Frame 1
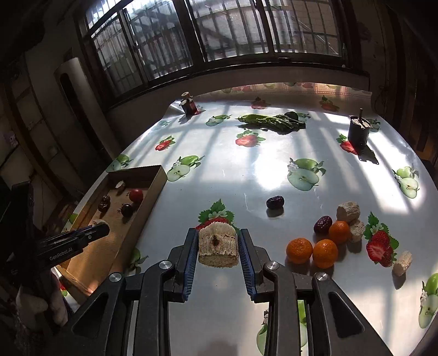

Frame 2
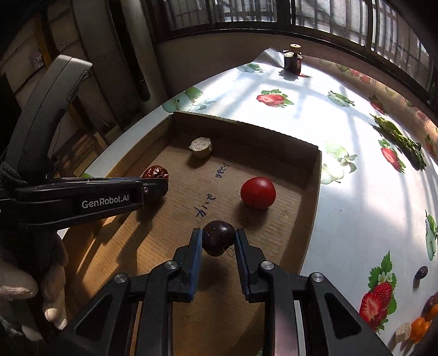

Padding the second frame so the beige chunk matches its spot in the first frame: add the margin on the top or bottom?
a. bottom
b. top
b.
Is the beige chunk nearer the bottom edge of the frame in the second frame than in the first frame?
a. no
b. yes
a.
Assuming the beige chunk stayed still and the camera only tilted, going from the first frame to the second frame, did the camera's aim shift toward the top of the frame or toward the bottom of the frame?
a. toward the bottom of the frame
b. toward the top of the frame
a.
